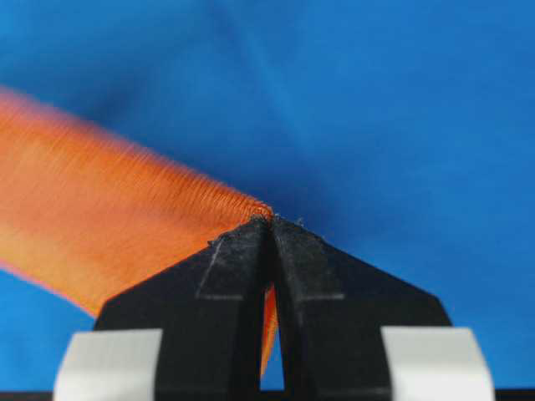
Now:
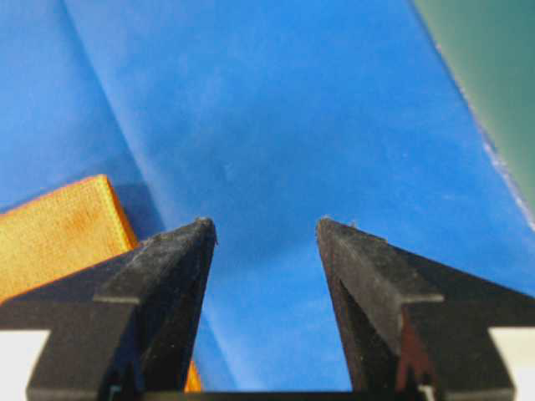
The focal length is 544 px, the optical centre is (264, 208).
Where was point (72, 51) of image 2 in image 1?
out of view
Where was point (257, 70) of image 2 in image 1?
out of view
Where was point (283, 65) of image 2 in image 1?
out of view
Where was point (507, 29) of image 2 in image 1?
out of view
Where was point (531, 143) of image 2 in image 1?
out of view
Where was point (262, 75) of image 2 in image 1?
out of view
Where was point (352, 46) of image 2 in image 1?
out of view
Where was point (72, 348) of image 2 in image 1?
on the gripper
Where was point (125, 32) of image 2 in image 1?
out of view
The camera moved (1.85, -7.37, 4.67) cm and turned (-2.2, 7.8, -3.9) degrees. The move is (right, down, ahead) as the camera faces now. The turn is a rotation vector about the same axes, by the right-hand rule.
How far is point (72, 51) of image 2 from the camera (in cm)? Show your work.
Same point in image 1: out of view, so can't triangulate
Depth ≈ 27.2 cm
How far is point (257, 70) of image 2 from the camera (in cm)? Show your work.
Same point in image 1: out of view, so can't triangulate
Depth ≈ 27.5 cm
